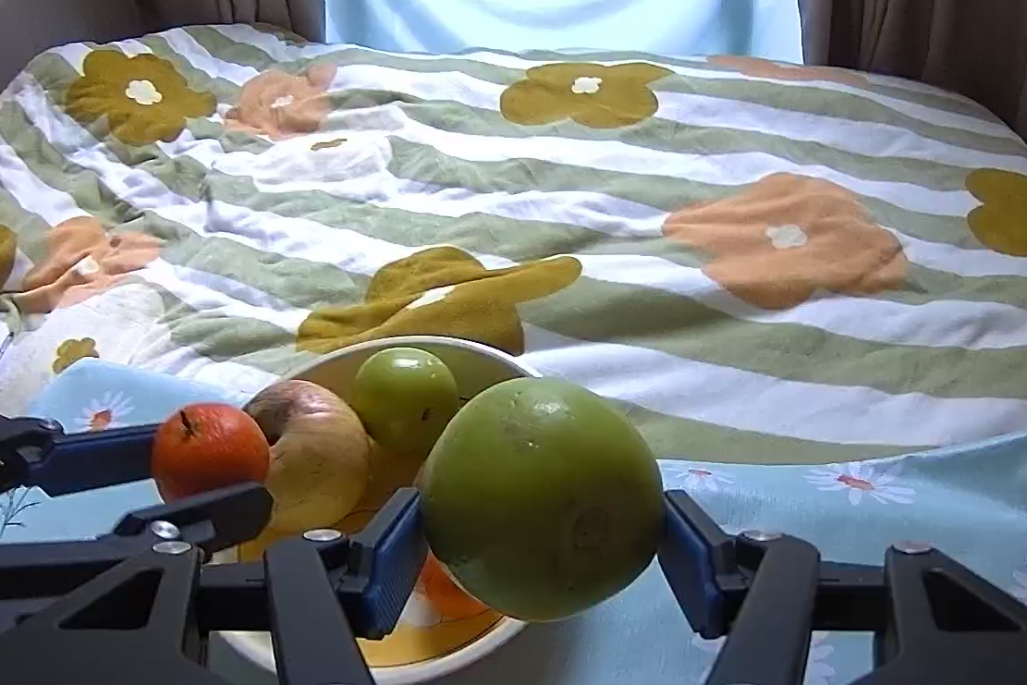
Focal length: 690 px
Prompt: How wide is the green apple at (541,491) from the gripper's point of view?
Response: Roughly 0.044 m.

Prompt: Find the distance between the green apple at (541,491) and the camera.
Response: Roughly 0.117 m.

